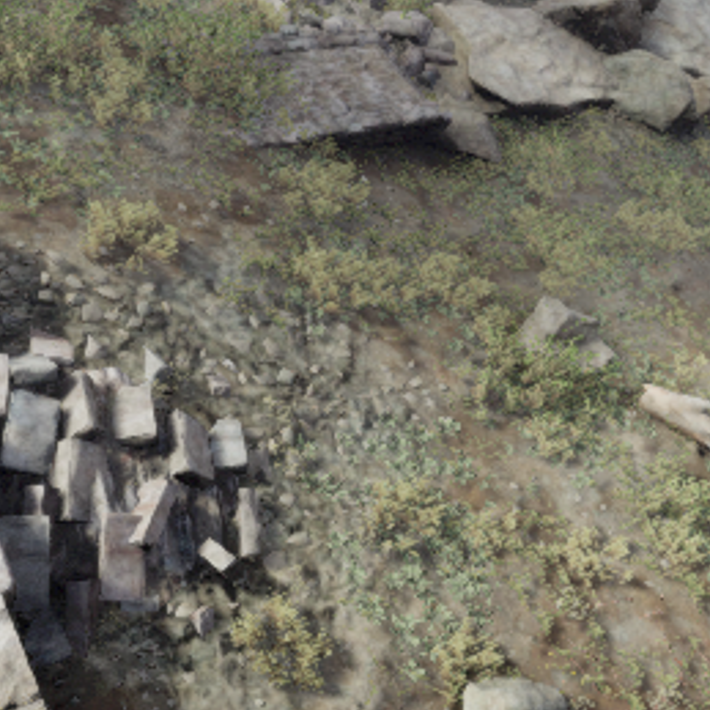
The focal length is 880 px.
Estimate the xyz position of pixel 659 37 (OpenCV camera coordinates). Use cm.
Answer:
(641, -657, 1809)

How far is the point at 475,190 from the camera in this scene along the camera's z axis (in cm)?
1387

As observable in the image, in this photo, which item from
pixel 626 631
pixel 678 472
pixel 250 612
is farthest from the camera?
pixel 678 472

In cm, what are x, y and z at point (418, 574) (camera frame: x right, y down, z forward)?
(68, 226, 885)

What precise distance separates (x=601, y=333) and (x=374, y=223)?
3490 millimetres

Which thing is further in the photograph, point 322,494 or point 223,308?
point 223,308

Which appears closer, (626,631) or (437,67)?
(626,631)

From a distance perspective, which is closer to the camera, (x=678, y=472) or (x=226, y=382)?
(x=226, y=382)

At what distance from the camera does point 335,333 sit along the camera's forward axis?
10.8 m

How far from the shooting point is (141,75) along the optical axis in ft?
40.1

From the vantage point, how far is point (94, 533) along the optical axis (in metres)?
7.71

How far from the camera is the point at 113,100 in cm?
1178

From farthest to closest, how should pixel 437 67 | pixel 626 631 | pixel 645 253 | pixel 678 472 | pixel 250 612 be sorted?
pixel 437 67 > pixel 645 253 > pixel 678 472 > pixel 626 631 > pixel 250 612

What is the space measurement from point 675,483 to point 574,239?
179 inches

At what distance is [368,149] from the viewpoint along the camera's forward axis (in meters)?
13.6

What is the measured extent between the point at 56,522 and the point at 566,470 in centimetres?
558

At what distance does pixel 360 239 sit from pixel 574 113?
6.19 m

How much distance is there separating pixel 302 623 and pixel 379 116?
8049 mm

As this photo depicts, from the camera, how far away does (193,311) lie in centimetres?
1006

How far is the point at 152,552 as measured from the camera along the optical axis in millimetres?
7886

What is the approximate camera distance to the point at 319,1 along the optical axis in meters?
15.3

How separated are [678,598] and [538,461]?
231cm

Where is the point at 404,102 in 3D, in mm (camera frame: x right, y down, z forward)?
(880, -3747, 13866)
